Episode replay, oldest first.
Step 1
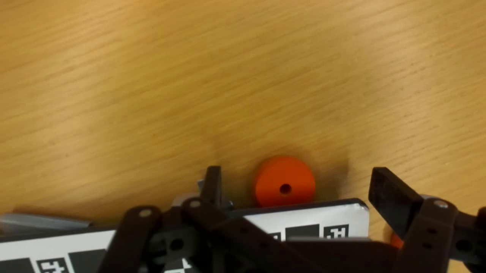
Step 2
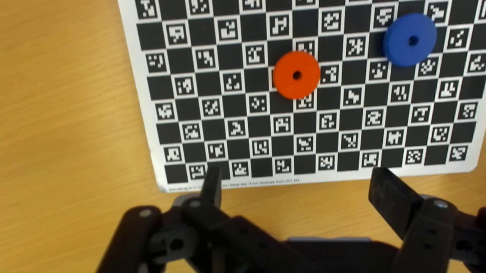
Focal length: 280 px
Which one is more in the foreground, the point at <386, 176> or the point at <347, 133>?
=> The point at <386, 176>
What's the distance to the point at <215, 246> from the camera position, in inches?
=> 3.7 inches
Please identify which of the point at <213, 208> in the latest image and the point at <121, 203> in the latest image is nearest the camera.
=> The point at <213, 208> in the latest image
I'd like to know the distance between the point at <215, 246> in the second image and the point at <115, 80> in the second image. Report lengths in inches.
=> 7.9 inches
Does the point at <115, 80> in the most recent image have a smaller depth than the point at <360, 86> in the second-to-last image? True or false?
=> False
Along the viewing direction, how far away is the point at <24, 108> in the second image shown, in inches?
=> 10.0 inches
